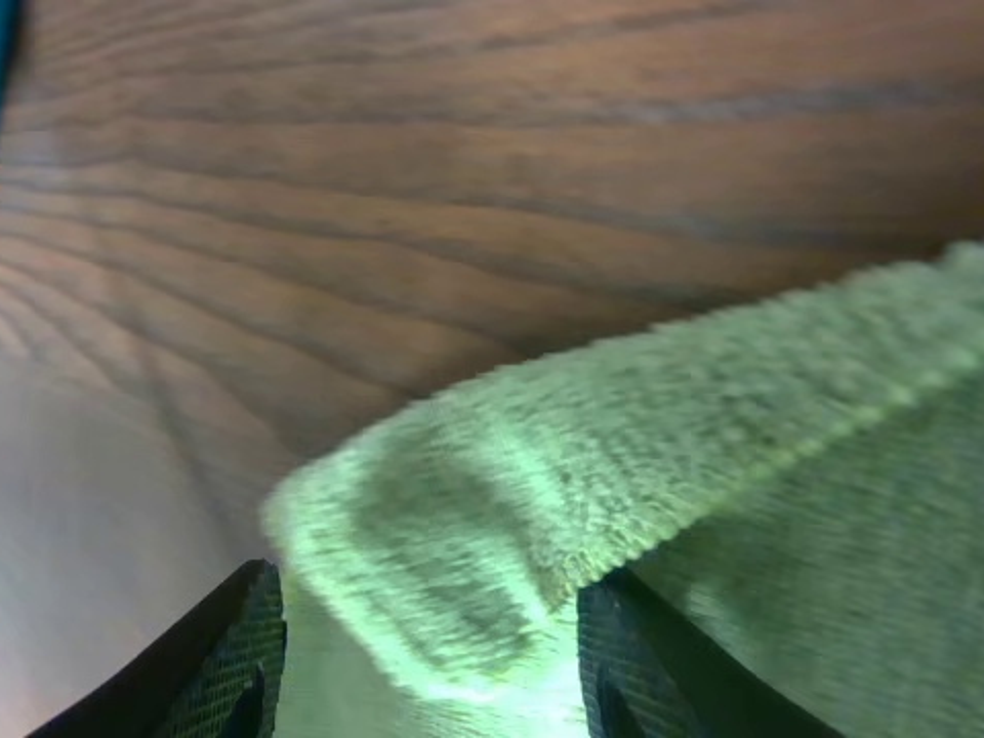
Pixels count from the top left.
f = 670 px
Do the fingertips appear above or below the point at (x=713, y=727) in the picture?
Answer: above
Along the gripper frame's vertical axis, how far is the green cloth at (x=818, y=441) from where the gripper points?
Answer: 3.2 centimetres up
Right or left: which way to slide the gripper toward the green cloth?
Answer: right
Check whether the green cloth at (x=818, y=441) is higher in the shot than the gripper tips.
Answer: yes
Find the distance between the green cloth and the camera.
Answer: 7.4 centimetres
